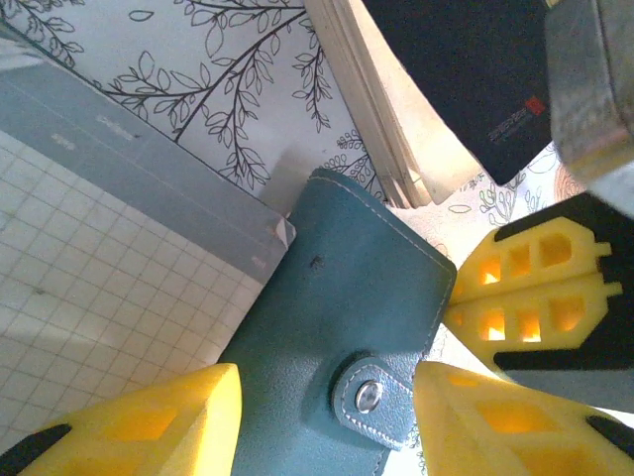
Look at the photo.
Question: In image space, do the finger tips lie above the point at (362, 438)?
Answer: yes

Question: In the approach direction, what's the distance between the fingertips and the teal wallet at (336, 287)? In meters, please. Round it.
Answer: roughly 0.02m

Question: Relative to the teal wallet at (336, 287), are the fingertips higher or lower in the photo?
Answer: lower

